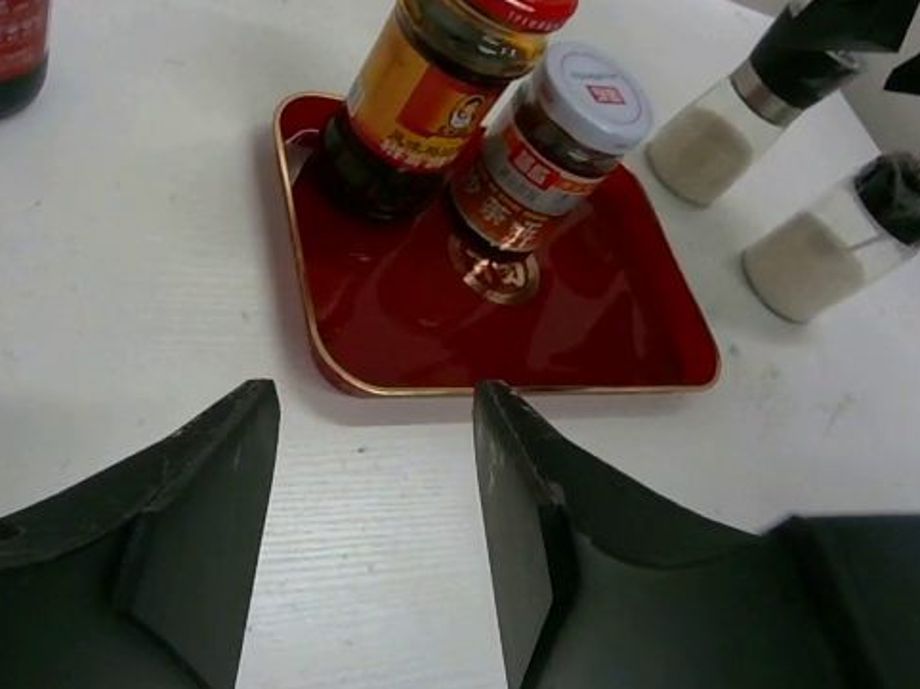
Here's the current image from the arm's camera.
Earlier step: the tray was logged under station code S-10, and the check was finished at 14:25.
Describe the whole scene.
A red tray with a gold rim sits on a whitish surface, holding two labelled jars, one with a red lid and one with a pale lid. Two clear containers with dark tops and pale contents stand to the right of the tray, and part of another container shows at the top left. The two dark jaws of a gripper reach in from the bottom, with nothing between them.

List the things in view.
Red tray, two labelled jars, two clear dark-topped containers, part of another container, dark gripper jaws

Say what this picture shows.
An open dark gripper faces a red tray holding two labelled jars on a whitish surface, with two clear containers beside it.

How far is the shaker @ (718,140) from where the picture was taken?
about 48.0 centimetres

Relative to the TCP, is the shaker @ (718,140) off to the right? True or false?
true

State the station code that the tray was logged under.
The tray was logged under station code S-10.

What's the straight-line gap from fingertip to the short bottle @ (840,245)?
about 40.6 centimetres

